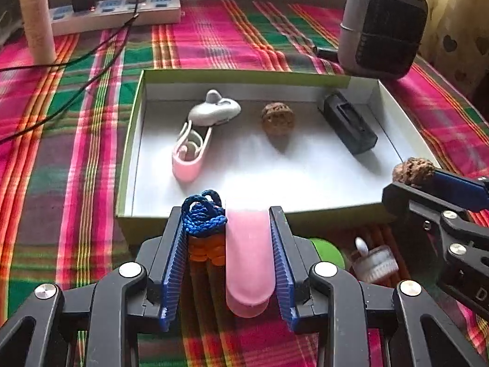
The walnut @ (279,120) is fixed in place; which horizontal direction should the power strip be shifted to reach it? Answer: Right
Versus the walnut, is the power strip closer or farther in camera depth? Answer: Farther
Can you confirm whether the walnut is wider than 1 centimeter? Answer: Yes
In the frame, which way do you look from the power strip to find the walnut: down or up? Answer: Down
